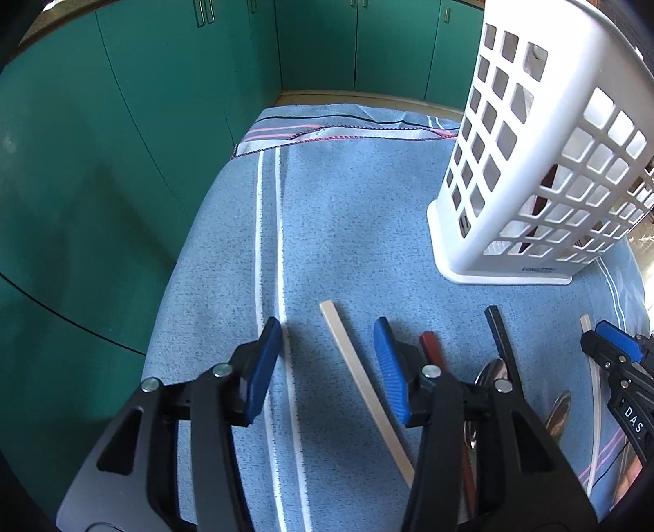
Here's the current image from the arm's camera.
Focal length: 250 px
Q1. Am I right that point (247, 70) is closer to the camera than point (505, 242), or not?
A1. No.

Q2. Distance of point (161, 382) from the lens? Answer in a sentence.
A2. It's roughly 6.5 centimeters from the lens.

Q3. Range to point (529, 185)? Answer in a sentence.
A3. The depth is 6.7 centimeters.

